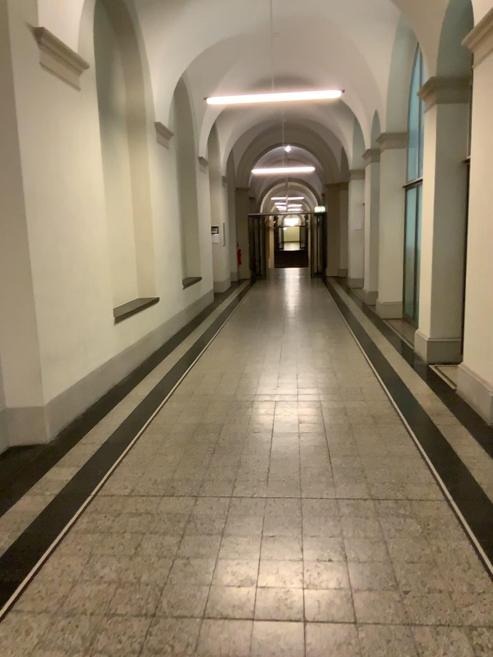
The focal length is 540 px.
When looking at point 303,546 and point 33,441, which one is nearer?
point 303,546

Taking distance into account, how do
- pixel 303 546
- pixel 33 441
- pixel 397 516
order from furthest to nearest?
pixel 33 441 → pixel 397 516 → pixel 303 546

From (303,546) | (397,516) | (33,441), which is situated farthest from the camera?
(33,441)

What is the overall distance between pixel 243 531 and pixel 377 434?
1625 mm

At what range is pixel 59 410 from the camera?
4.36 meters

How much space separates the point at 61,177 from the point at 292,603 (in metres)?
3.65

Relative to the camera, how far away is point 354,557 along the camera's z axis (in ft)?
8.30

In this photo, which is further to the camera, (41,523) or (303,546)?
(41,523)

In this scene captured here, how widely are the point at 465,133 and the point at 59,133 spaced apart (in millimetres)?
3437

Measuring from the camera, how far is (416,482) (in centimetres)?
325

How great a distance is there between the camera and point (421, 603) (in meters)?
2.21

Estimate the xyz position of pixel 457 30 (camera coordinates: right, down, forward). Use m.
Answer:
(1.74, -2.39, 4.45)

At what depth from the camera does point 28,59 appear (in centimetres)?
392

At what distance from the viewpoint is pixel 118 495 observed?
3197mm

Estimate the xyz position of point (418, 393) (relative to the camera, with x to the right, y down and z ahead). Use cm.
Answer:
(157, 65, 492)

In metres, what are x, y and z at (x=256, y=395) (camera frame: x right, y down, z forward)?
(0.10, 0.68, 4.99)

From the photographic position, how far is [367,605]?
2203 millimetres

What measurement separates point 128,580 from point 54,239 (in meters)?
2.83

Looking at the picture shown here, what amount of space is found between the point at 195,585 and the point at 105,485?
1185 millimetres

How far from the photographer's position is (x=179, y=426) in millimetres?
4309

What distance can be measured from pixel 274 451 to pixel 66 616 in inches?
73.5

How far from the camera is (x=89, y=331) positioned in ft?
15.9
